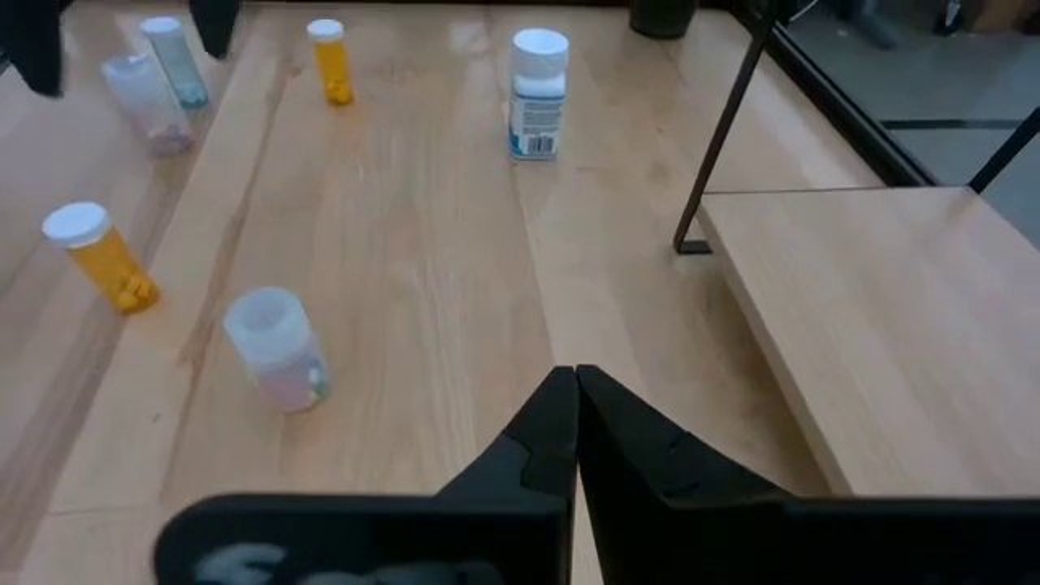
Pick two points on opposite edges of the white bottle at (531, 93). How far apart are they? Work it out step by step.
True size ≈ 3.7 cm
Opposite edges: (512, 92), (564, 95)
Size in the image = √((564 − 512)² + (95 − 92)²) = 52 px
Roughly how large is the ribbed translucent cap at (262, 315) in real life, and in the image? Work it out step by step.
True size ≈ 3.7 cm
Opposite edges: (249, 291), (288, 361)
Size in the image = √((288 − 249)² + (361 − 291)²) = 80 px
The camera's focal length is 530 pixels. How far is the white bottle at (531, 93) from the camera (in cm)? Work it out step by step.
Distance from the camera = focal length × true size / size in the image = 530 × 3.7 / 52 = 37.7 cm
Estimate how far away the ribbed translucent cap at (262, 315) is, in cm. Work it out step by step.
Distance from the camera = focal length × true size / size in the image = 530 × 3.7 / 80 = 24.5 cm
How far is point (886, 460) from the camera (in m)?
0.22
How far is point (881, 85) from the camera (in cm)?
232.4
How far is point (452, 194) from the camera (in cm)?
37.7
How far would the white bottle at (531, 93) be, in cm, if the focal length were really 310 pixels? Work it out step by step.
Distance from the camera = focal length × true size / size in the image = 310 × 3.7 / 52 = 22.1 cm
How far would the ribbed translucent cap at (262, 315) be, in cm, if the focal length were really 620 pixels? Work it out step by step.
Distance from the camera = focal length × true size / size in the image = 620 × 3.7 / 80 = 28.7 cm
